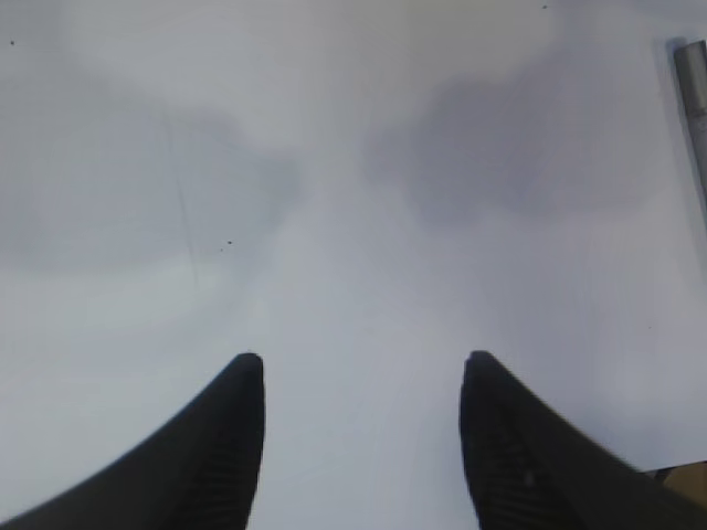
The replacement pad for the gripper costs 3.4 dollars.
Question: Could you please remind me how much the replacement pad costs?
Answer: The replacement pad costs 3.4 dollars.

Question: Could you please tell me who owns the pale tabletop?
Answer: Sorry, the photo can't show that.

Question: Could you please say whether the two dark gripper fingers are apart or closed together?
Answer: The two fingers are apart, with a clear gap between them.

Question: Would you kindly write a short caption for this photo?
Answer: Two dark gripper fingers reach over a mostly bare, pale surface, with a thin grey item at the right edge.

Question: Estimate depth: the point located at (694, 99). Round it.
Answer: 24 centimeters from the camera.

